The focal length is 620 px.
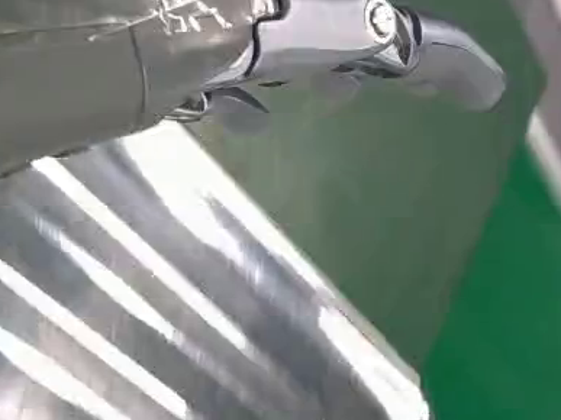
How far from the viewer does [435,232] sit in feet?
1.798

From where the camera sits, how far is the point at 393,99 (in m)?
0.531

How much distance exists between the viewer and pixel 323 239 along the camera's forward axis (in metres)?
0.460

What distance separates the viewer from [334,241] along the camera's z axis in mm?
465

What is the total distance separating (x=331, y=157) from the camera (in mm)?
476

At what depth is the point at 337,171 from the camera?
18.76 inches

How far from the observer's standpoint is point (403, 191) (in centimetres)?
52.6
